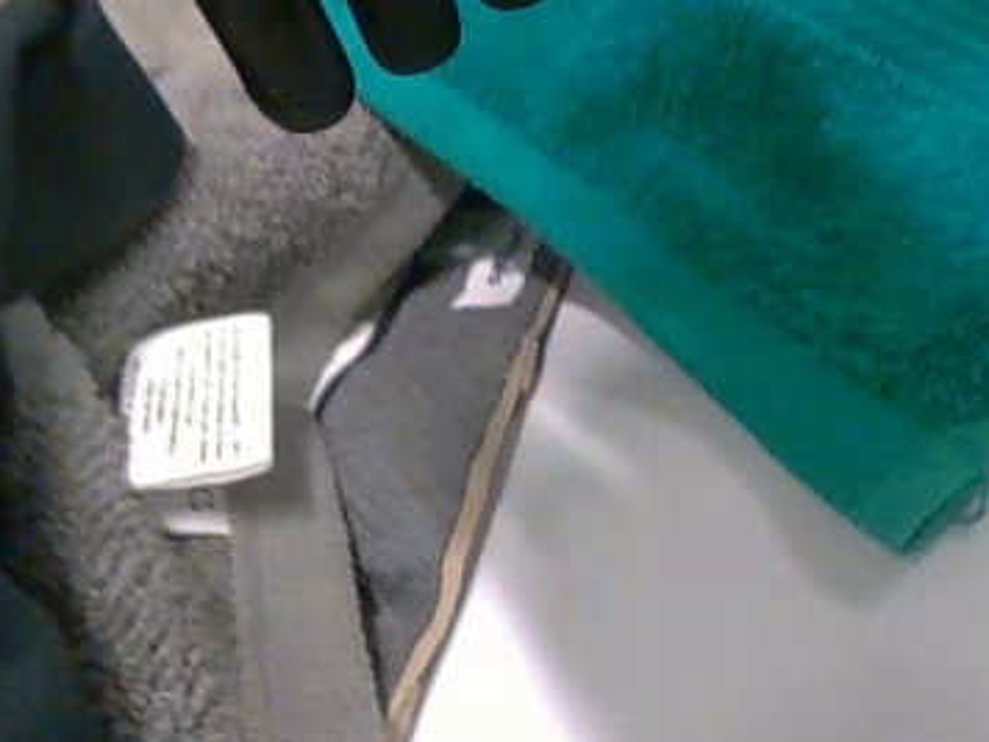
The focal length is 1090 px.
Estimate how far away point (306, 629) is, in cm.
17.4
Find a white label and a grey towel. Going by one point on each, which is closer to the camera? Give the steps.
White label: at (201, 404), depth ≈ 19.3 cm
Grey towel: at (298, 668), depth ≈ 16.9 cm
Comparison: 16.9 < 19.3
Answer: grey towel
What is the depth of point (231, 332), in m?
0.209
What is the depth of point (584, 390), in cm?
20.8
